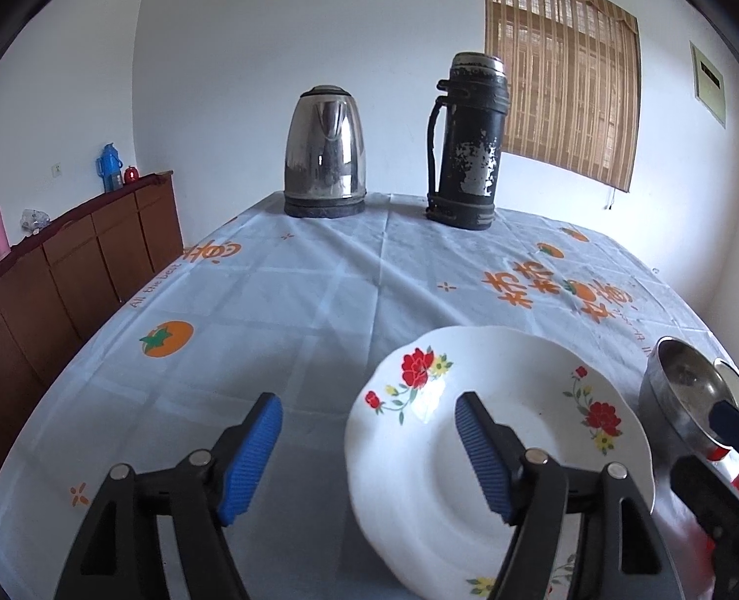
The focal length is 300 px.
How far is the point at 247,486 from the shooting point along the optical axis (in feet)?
0.233

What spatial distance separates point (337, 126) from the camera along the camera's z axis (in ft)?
1.459

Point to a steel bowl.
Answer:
[680, 391]

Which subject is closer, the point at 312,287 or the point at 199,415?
the point at 199,415

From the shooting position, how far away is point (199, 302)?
0.278 meters

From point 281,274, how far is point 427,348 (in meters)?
0.216

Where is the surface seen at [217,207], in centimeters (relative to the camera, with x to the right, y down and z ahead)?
(-109.9, -69.1, 192.4)

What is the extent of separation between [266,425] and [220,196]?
7.243 feet

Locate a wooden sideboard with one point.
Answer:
[56,277]

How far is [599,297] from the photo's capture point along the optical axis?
1.107 feet

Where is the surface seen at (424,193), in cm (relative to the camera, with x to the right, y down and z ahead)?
(32.6, -64.1, 169.9)

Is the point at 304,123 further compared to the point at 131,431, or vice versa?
the point at 304,123

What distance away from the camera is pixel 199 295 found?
289mm

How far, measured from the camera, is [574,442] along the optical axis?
0.452ft

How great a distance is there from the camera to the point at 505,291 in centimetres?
32.5

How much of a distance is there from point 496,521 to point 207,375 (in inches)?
8.40

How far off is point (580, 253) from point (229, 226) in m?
0.661

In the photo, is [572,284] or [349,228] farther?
[349,228]

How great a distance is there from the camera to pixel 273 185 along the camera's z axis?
5.926 feet
